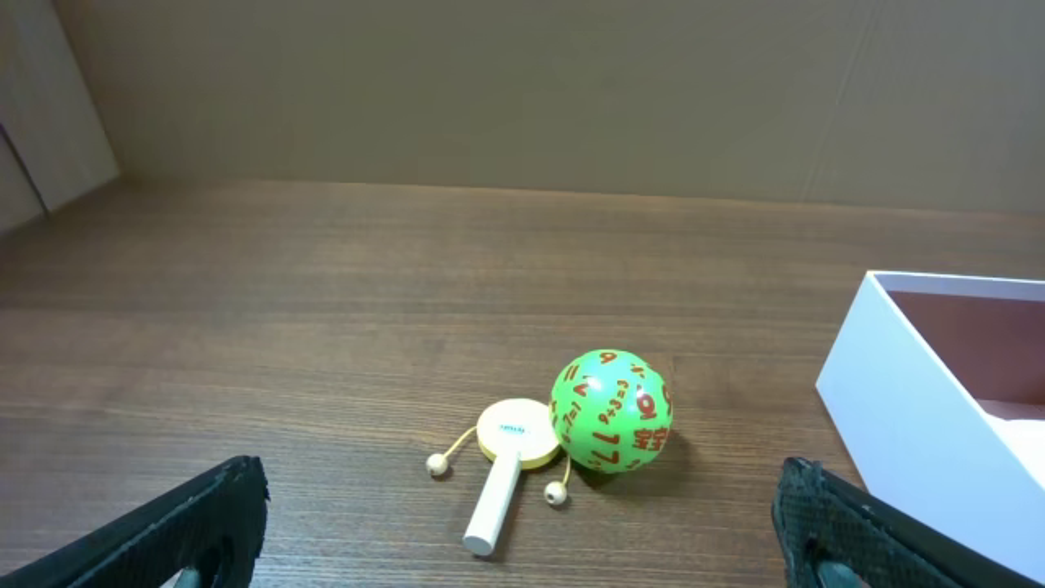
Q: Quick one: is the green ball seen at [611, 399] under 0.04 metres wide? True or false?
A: False.
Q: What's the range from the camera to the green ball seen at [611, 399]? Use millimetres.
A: Looks like 262 millimetres.
